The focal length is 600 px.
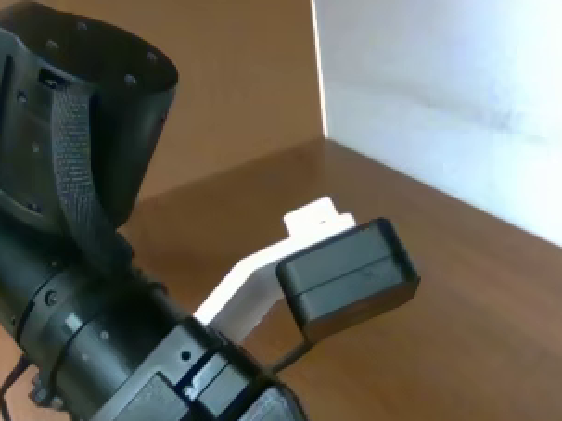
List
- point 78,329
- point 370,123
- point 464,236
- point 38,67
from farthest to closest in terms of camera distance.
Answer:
point 370,123 → point 464,236 → point 78,329 → point 38,67

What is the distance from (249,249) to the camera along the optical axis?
2.751 feet

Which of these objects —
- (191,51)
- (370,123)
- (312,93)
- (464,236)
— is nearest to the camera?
(464,236)

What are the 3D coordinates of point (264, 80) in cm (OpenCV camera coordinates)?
(-3.3, -21.9, 105.2)

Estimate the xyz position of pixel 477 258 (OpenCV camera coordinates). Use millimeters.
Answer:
(234, 60, 773)

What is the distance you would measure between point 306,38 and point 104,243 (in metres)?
0.916

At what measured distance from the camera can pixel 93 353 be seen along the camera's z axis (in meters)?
0.196

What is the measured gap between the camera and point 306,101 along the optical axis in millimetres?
1111

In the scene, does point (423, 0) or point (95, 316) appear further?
point (423, 0)

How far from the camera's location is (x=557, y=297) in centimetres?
69.2

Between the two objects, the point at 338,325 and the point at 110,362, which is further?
the point at 338,325

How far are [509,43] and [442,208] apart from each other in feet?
0.772

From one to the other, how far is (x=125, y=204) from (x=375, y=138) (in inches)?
33.30

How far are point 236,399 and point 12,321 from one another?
95 millimetres

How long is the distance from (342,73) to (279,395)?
3.010 ft

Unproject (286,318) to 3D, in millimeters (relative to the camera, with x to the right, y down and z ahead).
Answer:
(4, 124, 696)

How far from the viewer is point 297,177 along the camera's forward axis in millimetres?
1023

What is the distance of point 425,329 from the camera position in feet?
2.181

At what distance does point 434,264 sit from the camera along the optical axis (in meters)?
0.769

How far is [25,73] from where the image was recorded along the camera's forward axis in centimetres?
17.6

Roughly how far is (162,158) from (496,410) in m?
0.650

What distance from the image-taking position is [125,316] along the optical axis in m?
0.204

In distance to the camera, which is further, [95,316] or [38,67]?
[95,316]
